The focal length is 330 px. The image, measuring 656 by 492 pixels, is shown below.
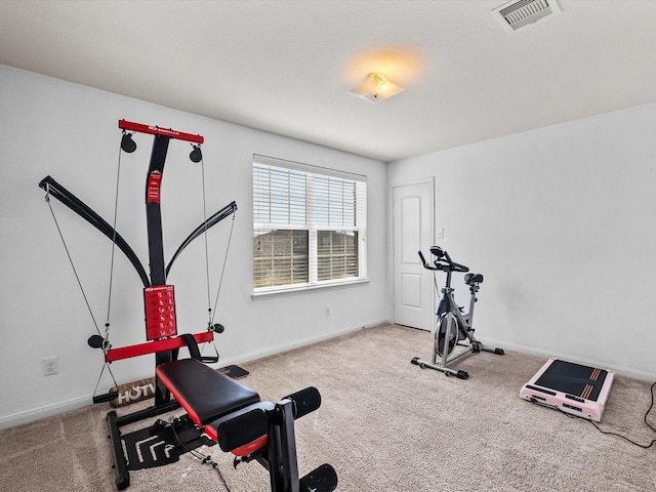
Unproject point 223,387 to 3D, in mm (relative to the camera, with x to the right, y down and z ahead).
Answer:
(-530, 723, 1699)

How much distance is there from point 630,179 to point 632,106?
0.64 m

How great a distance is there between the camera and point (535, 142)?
11.6 feet

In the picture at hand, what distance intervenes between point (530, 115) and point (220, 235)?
3139mm

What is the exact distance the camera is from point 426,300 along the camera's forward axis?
4496 millimetres

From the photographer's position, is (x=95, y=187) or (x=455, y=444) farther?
(x=95, y=187)

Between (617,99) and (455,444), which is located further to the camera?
(617,99)

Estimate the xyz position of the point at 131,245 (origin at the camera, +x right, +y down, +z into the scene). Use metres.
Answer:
(-1.61, 0.00, 2.73)

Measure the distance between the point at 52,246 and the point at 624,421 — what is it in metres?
4.16

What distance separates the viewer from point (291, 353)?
3.64m

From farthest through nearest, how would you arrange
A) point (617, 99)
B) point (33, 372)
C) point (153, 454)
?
point (617, 99) > point (33, 372) > point (153, 454)

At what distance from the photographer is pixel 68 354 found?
244 cm

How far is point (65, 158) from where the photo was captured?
2.45 meters

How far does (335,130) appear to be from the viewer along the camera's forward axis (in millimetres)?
3537

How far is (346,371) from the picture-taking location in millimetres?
3143

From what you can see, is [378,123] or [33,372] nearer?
[33,372]

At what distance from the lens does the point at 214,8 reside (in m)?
1.68

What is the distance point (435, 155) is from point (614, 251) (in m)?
2.19

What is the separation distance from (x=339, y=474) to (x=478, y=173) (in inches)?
138

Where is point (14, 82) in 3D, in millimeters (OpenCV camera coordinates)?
(-2121, -1108, 2262)

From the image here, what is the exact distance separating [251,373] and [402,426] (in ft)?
4.83

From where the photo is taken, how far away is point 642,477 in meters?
1.72

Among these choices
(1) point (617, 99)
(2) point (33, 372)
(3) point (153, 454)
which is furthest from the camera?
(1) point (617, 99)
